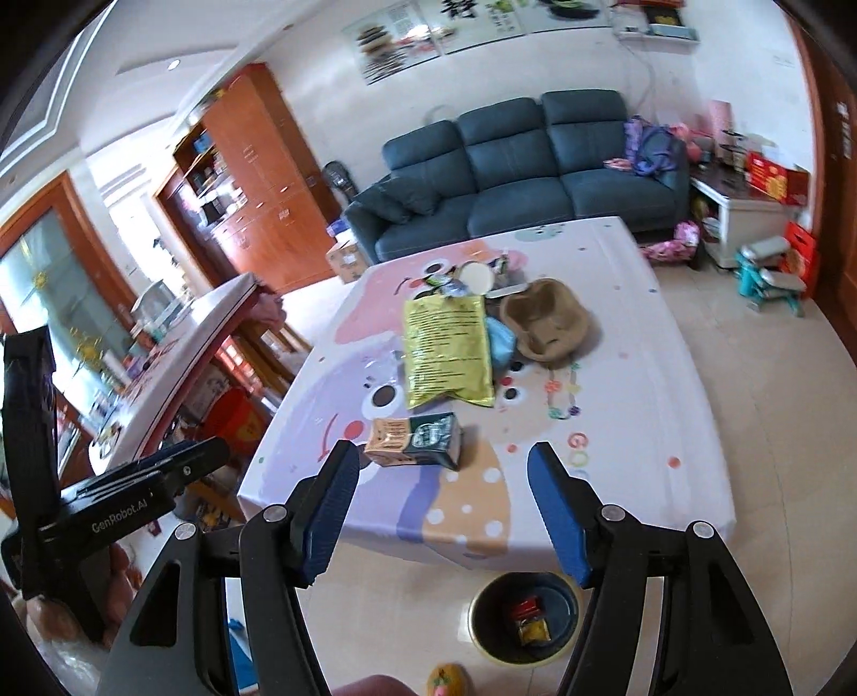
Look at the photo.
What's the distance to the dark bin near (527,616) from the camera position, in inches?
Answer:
28 inches.
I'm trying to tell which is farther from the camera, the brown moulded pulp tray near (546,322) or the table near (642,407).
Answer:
The brown moulded pulp tray.
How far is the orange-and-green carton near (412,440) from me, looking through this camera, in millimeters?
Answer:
420 millimeters.
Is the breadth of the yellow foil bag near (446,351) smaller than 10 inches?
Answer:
Yes.
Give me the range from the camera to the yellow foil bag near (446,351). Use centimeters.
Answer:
47 centimeters.
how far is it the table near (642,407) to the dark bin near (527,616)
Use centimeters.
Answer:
75 centimeters.
